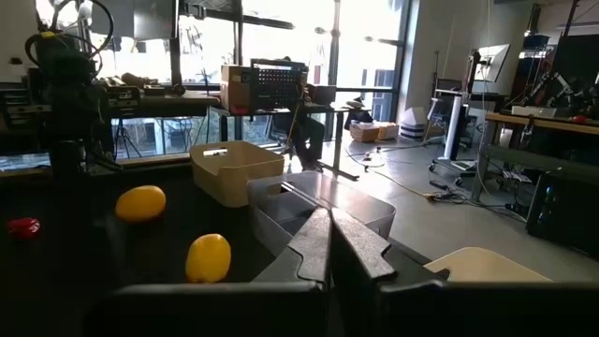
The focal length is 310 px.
(1) If the gripper moved a little to the right in this view, would it get closer to the yellow lemon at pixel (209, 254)?
A. no
B. yes
Solution: A
(2) To centre the yellow lemon in view, should the wrist camera pan right or left?
A. right
B. left
Solution: B
